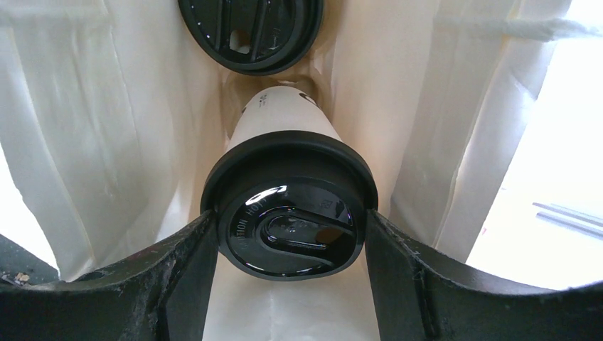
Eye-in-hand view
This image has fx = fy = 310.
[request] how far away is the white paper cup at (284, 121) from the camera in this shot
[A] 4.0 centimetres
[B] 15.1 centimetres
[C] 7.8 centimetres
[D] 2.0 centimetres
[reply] [B]
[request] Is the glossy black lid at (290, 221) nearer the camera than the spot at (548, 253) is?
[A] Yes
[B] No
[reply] [A]
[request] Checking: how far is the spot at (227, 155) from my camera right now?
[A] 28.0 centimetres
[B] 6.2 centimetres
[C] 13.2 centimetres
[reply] [C]
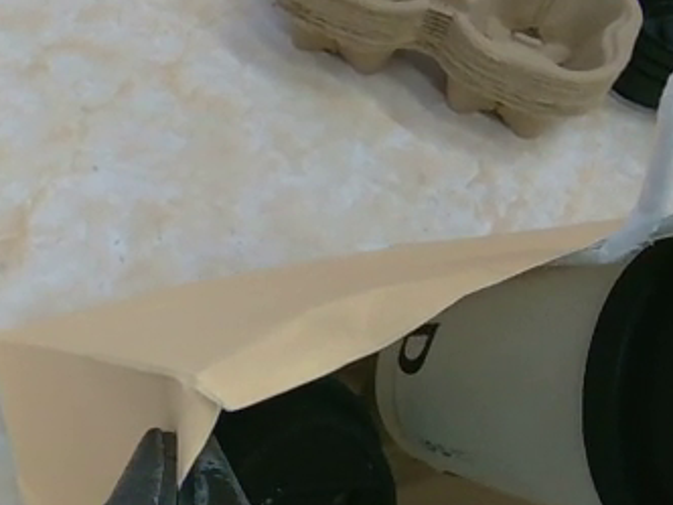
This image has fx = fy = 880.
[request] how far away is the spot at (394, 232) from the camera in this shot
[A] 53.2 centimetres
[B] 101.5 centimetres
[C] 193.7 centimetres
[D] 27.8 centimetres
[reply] [A]
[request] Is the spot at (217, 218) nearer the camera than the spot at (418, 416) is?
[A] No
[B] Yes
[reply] [A]
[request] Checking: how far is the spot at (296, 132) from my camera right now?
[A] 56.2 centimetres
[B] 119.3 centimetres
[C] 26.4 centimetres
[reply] [A]
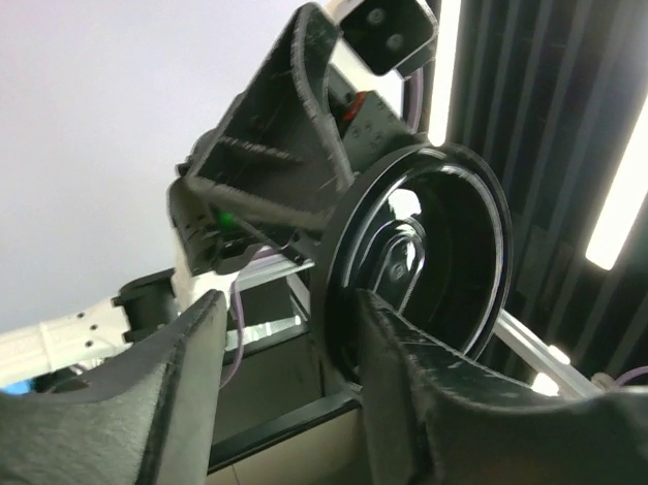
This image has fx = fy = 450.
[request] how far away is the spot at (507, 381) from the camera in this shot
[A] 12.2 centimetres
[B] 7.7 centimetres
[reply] [B]
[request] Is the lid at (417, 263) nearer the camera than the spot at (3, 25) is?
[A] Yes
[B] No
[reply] [A]
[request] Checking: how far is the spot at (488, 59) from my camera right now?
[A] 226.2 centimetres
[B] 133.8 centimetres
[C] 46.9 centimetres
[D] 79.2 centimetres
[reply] [A]
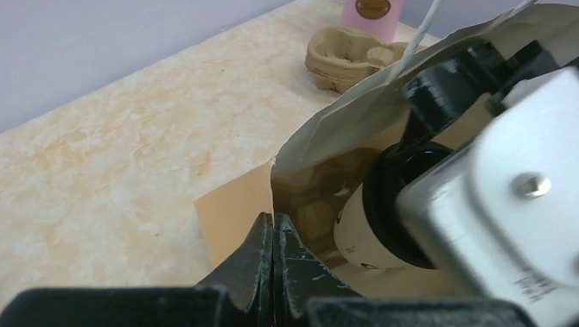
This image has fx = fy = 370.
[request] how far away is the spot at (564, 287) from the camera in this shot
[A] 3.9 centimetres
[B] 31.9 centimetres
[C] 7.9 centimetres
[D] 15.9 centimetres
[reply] [C]
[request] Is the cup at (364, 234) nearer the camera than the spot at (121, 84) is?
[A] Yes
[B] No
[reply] [A]
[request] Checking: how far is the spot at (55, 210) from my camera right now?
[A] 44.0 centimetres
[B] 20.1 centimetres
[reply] [A]
